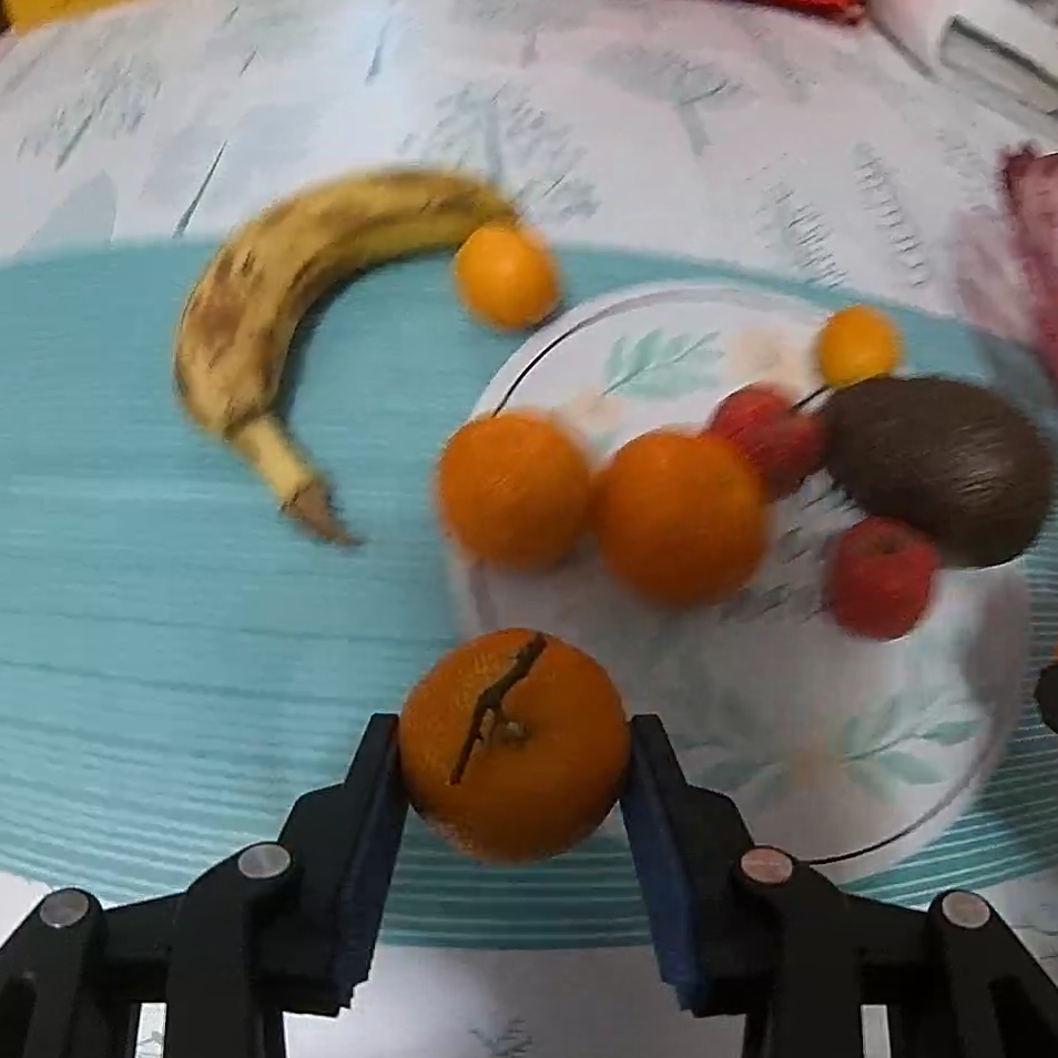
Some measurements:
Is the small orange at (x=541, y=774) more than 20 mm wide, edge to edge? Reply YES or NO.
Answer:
YES.
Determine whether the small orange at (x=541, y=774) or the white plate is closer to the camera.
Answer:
small orange
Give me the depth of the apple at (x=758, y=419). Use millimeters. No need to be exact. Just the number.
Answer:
177
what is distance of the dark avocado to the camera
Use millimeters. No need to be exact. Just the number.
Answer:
161
